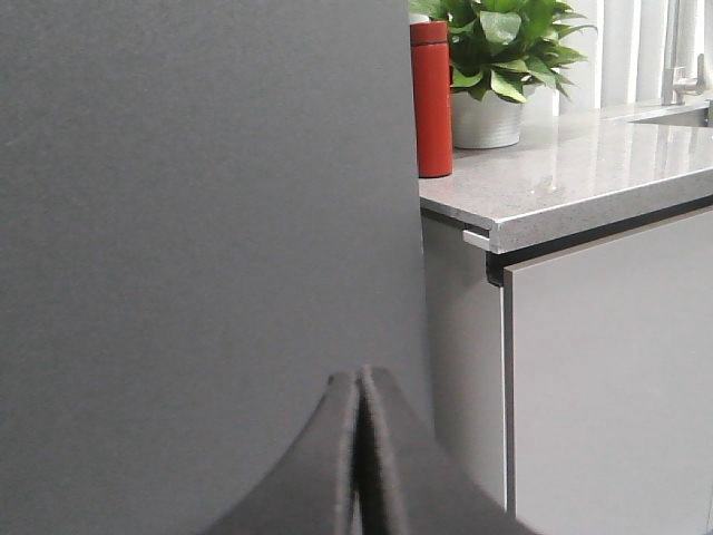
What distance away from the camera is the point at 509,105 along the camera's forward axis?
103.2cm

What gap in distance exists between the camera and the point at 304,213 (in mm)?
516

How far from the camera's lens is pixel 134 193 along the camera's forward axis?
40.4 cm

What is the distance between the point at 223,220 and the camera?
0.463 metres

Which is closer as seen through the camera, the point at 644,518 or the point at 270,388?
the point at 270,388

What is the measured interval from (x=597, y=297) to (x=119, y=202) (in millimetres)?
619

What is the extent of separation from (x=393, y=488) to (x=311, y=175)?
17.86 inches

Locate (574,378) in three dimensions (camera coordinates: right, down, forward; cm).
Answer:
(29.7, 17.1, 76.5)

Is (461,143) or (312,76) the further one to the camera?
(461,143)

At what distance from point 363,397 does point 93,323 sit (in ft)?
1.216

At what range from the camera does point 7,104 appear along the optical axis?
33.8cm

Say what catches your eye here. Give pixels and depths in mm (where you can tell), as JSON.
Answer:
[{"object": "potted plant", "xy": [490, 45], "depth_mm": 949}, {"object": "stone counter", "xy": [579, 167]}, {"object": "red bottle", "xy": [430, 100], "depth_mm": 815}]

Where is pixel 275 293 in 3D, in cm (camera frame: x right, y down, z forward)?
(-8.1, 3.6, 51.9)

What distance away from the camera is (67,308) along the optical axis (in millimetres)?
394

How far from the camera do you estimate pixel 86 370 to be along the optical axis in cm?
41.6

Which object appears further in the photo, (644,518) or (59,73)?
(644,518)

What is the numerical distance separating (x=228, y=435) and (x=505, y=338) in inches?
14.69

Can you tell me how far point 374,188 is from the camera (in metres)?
0.560
